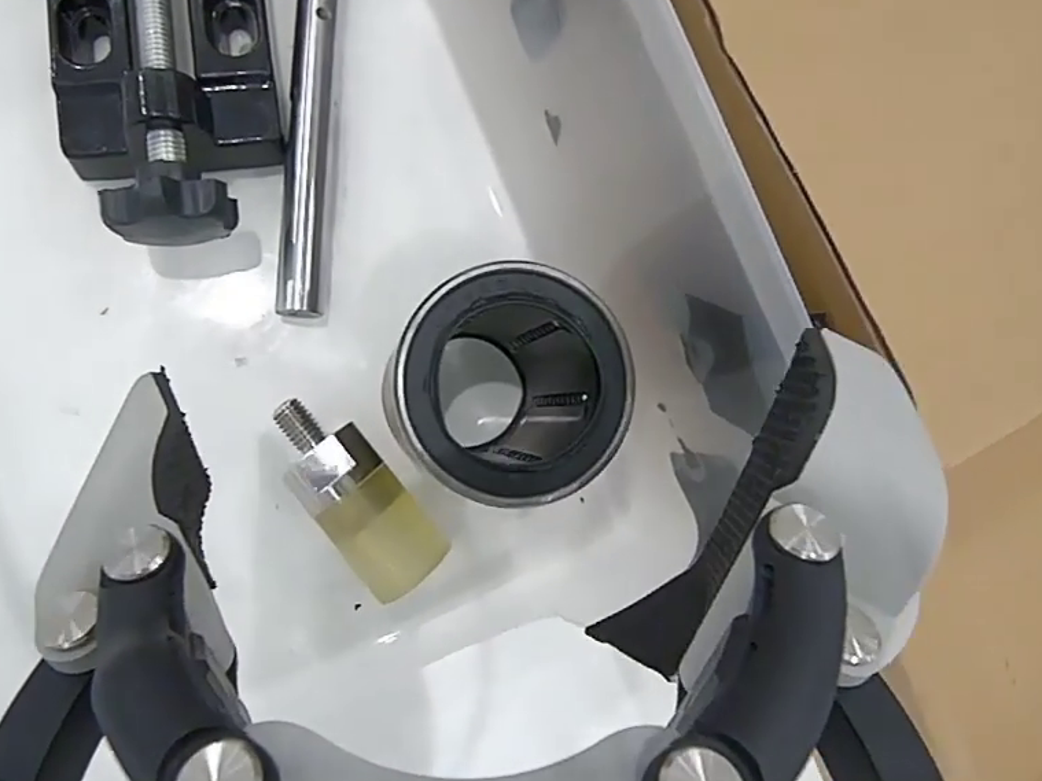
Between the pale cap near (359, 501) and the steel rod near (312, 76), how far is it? Roughly 124 mm
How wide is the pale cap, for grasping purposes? Roughly 23 mm
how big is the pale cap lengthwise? Roughly 60 mm
